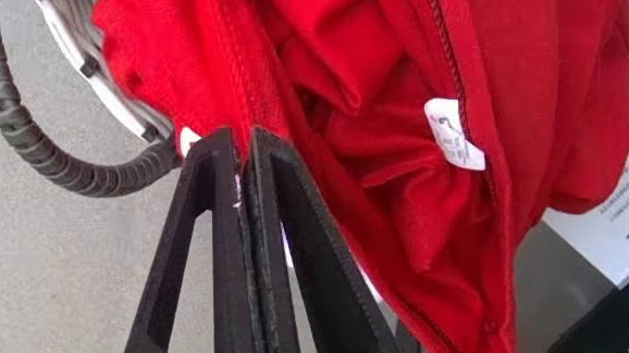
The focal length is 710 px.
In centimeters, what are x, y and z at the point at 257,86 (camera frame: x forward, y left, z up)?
(19.8, 1.7, 2.5)

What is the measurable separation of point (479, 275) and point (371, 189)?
70 mm

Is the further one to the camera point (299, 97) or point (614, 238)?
point (614, 238)

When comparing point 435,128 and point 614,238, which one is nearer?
point 435,128

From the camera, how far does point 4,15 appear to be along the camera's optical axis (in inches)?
22.52

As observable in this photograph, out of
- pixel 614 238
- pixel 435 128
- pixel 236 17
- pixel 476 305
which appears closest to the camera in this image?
pixel 236 17

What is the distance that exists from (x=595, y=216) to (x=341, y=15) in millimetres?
305

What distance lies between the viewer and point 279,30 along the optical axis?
0.219 m

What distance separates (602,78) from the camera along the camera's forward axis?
32.4 cm

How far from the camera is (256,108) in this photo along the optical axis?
0.644 feet

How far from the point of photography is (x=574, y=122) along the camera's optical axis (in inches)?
11.09

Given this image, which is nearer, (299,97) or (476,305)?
(299,97)

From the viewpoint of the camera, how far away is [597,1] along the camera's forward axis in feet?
0.871

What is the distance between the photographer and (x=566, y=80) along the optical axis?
27.3cm

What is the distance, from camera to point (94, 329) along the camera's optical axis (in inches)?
27.40

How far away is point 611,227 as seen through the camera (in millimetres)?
478

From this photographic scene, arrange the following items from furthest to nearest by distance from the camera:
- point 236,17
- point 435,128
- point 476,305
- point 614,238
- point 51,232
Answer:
point 51,232
point 614,238
point 476,305
point 435,128
point 236,17

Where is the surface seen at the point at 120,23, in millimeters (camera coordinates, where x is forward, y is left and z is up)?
(226, 65, 51)

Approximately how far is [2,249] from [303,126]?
0.525 m

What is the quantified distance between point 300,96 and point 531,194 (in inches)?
3.95

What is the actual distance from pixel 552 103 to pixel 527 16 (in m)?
0.038

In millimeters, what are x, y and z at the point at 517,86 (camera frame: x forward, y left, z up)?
(241, -62, 29)

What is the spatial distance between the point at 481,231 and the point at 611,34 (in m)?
0.095
